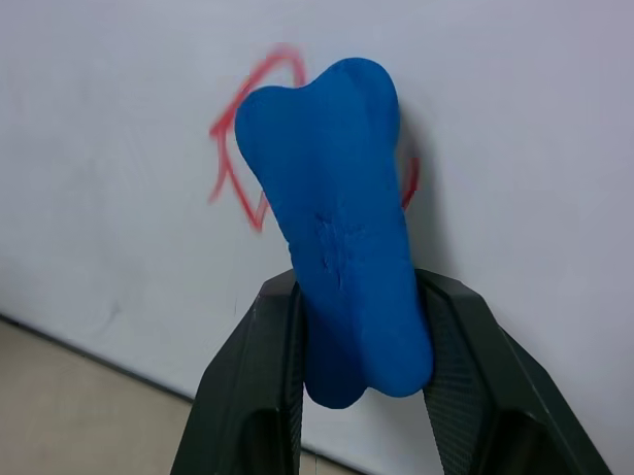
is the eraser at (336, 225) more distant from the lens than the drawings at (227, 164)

no

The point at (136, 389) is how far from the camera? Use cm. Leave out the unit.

16.0

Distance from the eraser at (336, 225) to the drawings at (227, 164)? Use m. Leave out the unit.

0.051

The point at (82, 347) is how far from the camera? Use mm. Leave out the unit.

167

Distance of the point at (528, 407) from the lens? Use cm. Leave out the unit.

6.1

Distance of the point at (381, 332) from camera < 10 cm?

yes

